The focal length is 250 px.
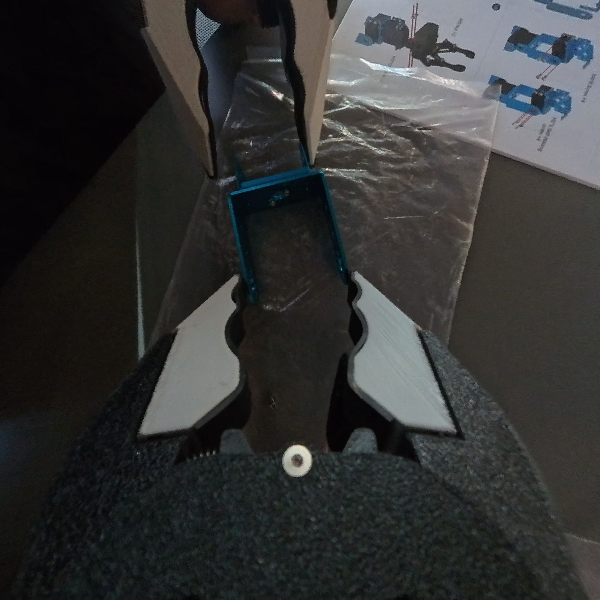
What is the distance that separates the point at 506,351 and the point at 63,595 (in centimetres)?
18.8

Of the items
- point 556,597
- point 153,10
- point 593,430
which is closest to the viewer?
point 556,597

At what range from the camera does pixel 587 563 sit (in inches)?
4.97

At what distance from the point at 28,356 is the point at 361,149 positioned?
25.7 centimetres

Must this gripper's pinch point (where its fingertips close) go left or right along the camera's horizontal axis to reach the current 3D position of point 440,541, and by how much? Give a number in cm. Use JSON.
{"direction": "right", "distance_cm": 2.4}

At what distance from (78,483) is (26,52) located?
21.4 cm

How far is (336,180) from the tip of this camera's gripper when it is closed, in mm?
69

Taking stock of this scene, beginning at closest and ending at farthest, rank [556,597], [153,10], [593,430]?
[556,597], [153,10], [593,430]

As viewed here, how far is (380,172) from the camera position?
0.538 feet

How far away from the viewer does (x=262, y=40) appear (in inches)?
7.17

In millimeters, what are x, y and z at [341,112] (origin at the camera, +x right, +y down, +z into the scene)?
(28, -128, 171)

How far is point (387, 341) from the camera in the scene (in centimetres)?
8.7

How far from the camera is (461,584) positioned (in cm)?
3.7

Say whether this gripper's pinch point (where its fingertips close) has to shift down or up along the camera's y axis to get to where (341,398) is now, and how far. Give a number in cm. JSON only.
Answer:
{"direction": "down", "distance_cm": 7.3}

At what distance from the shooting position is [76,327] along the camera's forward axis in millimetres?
164

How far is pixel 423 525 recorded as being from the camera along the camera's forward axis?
0.141 ft

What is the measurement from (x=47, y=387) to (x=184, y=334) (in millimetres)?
145

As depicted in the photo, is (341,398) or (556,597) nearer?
(556,597)

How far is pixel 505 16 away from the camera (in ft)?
0.557

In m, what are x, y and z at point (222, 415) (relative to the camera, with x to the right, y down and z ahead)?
(-0.021, 0.031, 0.067)

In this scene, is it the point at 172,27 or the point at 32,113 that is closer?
the point at 172,27

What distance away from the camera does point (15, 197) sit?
0.154 metres

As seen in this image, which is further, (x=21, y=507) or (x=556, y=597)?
(x=21, y=507)

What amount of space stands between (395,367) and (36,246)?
239mm

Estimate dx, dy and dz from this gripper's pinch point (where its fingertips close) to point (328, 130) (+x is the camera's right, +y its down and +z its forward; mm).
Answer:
(20, -100, 18)

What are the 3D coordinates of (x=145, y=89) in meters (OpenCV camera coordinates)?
(-0.111, -0.151, 0.181)
